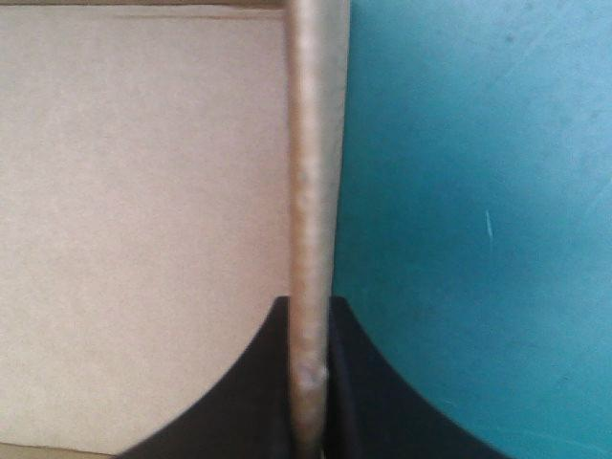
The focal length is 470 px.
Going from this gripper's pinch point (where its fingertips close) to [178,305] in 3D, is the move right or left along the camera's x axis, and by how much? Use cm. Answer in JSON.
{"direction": "left", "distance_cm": 4.8}

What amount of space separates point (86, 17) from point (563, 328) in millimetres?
184

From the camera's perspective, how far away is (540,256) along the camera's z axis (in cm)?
14.7

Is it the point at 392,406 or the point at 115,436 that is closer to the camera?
the point at 392,406

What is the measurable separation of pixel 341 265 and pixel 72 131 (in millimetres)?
106

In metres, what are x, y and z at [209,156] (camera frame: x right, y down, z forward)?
(-0.033, -0.017, 0.162)

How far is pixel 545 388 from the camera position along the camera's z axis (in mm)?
156

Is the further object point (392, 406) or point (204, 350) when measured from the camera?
point (204, 350)

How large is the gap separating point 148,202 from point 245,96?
5.2 centimetres

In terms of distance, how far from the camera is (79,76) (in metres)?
0.163

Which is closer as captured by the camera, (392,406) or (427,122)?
(392,406)

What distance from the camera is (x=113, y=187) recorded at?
0.170 metres

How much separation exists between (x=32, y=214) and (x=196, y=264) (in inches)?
2.52

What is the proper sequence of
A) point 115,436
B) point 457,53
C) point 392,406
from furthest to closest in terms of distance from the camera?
point 115,436 → point 457,53 → point 392,406

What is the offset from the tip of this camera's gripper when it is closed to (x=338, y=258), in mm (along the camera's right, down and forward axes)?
(10, -14, 46)

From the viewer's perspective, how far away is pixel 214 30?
15.3 cm

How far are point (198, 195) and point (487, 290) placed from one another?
102mm

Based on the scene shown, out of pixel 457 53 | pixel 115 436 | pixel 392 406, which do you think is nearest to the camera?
pixel 392 406

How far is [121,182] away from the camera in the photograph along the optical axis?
0.169 m

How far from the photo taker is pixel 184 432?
0.210 ft

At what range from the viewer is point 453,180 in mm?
150

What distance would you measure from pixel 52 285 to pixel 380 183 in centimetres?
13.0

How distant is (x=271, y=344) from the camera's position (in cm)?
9.3

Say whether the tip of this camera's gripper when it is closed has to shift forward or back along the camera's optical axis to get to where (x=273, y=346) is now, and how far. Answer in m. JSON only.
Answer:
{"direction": "back", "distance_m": 0.031}

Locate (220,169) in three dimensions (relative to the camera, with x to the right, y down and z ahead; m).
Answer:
(-0.029, -0.013, 0.162)

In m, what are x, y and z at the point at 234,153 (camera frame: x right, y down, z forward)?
(-0.024, -0.018, 0.160)

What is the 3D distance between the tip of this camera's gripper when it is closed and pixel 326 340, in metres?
0.026
